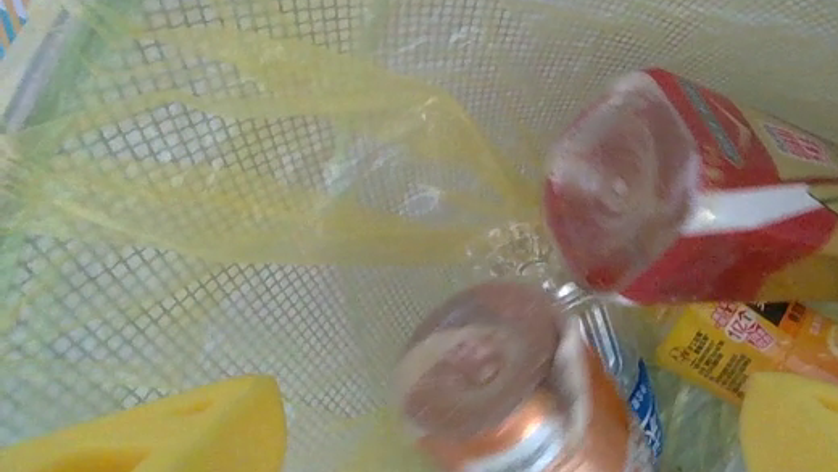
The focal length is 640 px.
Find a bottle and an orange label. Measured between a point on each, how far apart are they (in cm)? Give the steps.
Bottle: at (685, 197), depth ≈ 18.5 cm
Orange label: at (717, 343), depth ≈ 26.9 cm
Gap across the image ≈ 7.7 cm
Depth gap = 26.9 − 18.5 = 8.4 cm
Total distance = √(gap across the image² + depth gap²) = √(7.7² + 8.4²) = 11.4 cm
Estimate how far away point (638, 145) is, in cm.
20.2
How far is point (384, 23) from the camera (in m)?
0.150
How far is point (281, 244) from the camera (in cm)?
16.7
